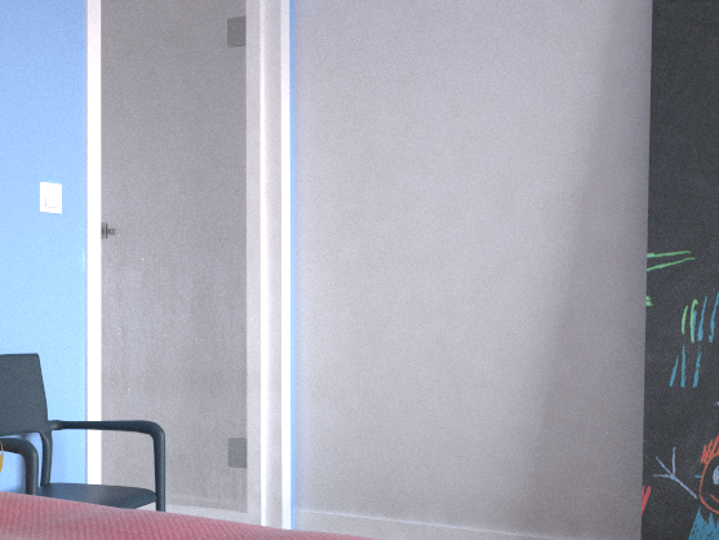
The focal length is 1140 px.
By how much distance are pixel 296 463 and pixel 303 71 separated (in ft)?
4.57

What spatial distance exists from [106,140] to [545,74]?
170 centimetres

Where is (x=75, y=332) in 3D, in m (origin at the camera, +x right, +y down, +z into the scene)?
(-0.79, 0.17, 3.11)

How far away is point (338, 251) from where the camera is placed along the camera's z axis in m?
3.99

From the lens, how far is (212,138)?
13.5 ft

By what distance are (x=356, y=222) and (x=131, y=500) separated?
1.54 meters

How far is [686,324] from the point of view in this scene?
10.6 feet

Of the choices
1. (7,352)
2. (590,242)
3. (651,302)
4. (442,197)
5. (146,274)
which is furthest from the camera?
(146,274)

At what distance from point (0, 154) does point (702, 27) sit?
6.48ft

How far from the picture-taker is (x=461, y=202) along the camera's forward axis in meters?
3.76

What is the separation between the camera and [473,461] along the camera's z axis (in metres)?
3.71

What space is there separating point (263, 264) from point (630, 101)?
4.42 feet

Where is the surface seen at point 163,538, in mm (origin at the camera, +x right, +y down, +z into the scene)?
(-272, 371, 1561)

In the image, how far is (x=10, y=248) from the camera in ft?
9.56

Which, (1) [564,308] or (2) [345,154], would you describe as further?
(2) [345,154]

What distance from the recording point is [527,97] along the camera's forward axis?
3661 mm

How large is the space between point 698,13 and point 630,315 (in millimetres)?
886

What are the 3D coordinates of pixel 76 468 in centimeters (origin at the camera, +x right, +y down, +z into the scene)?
(-78, 55, 310)

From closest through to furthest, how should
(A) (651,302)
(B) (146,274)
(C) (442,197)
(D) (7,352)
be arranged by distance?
1. (D) (7,352)
2. (A) (651,302)
3. (C) (442,197)
4. (B) (146,274)

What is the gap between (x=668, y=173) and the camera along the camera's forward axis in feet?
10.9

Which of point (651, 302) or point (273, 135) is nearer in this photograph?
point (651, 302)

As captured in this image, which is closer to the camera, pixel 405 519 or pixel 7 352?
pixel 7 352

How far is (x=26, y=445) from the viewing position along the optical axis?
7.79 ft
